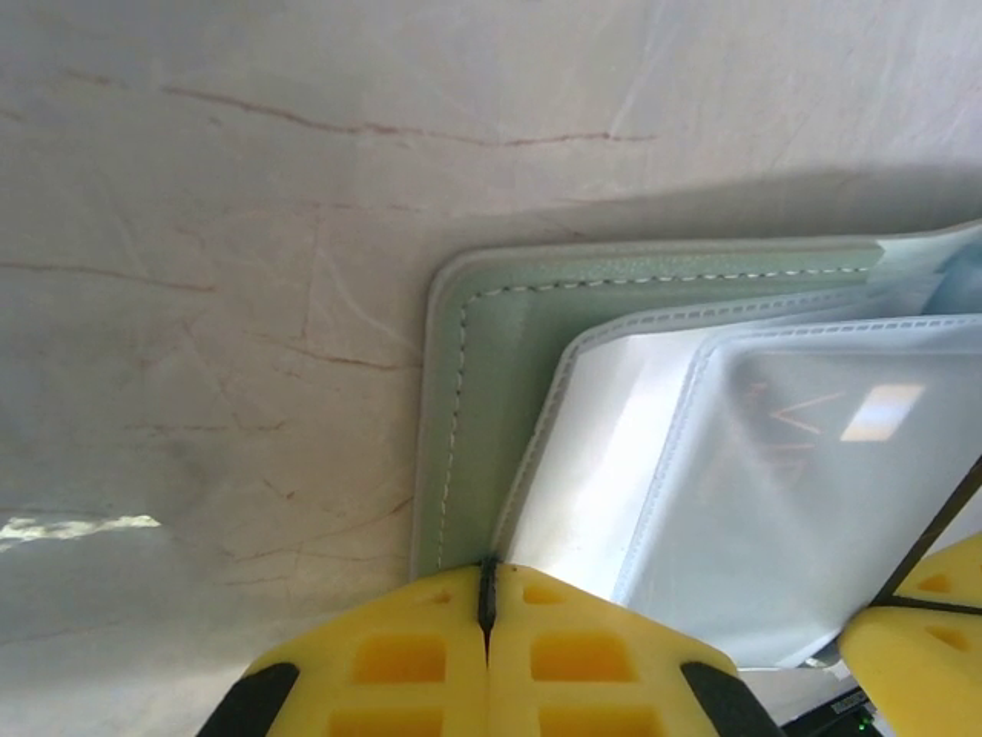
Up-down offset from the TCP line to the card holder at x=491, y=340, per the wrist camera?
up: 4.7 centimetres

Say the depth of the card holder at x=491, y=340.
6.5 centimetres

